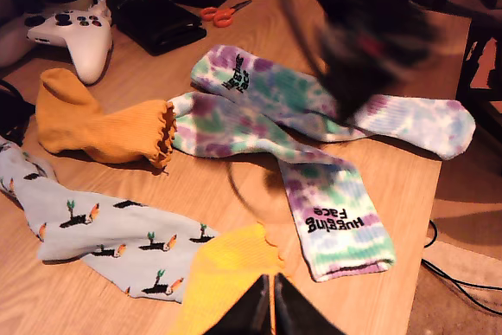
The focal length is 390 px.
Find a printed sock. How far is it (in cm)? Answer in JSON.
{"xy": [285, 94], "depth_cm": 43.9}
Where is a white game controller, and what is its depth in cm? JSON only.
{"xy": [80, 31], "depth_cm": 47.5}
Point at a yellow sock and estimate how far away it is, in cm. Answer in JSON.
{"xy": [118, 139], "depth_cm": 35.7}
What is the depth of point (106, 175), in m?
0.39
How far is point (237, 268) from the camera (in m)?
0.28
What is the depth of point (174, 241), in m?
0.32
